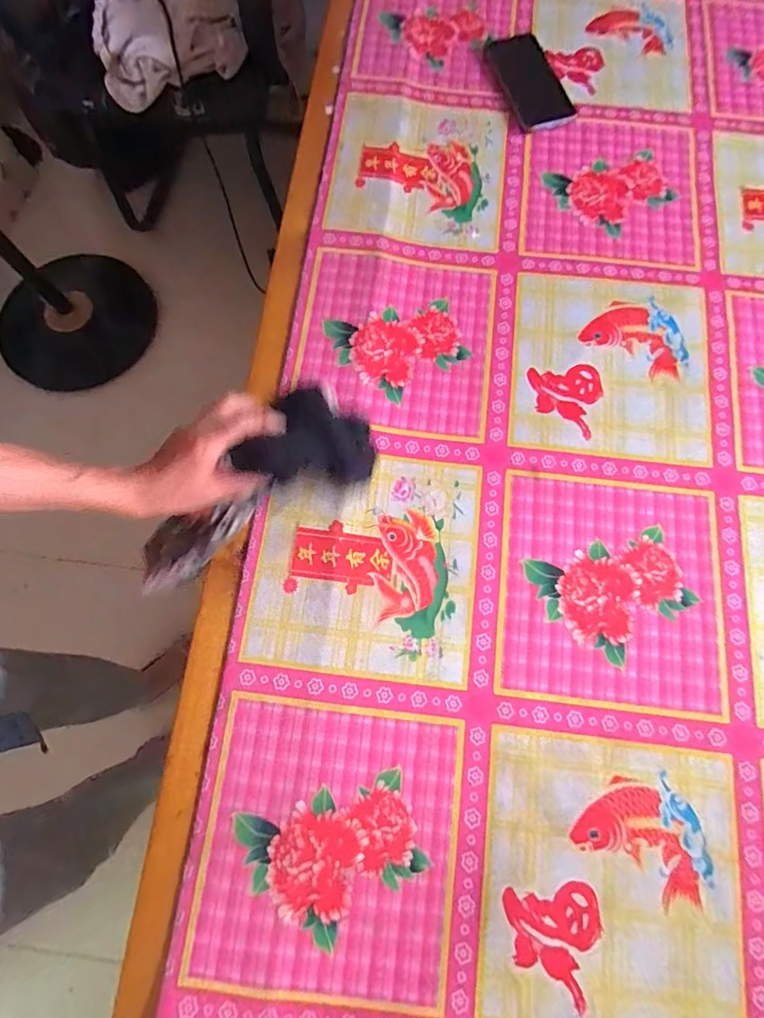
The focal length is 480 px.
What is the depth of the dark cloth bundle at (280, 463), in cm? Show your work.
Edge pixels: (144, 547), (368, 423)
Actual size across the line of sight ≈ 26.5 cm
Apparent size = √((368 - 144)² + (547 - 423)²) = 256 px
Distance from the camera = focal length · actual size / apparent size = 480 · 26.5 / 256 = 49.7 cm
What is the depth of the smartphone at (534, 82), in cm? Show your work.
Edge pixels: (505, 38), (552, 127)
Actual size across the line of sight ≈ 14.0 cm
Apparent size = √((552 - 505)² + (127 - 38)²) = 101 px
Distance from the camera = focal length · actual size / apparent size = 480 · 14.0 / 101 = 66.5 cm
